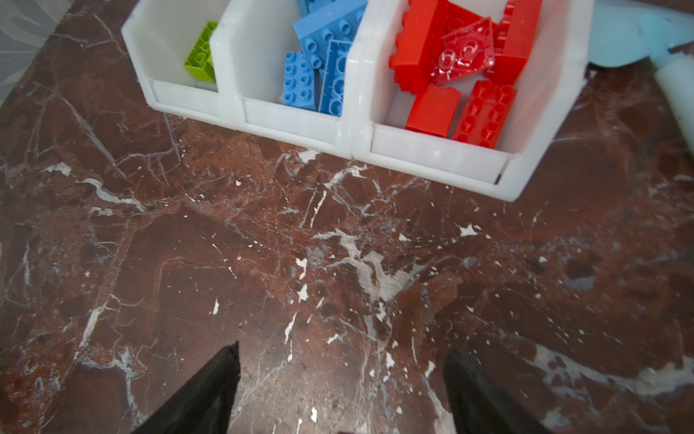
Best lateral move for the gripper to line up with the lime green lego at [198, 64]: left.
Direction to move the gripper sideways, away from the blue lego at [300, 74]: right.
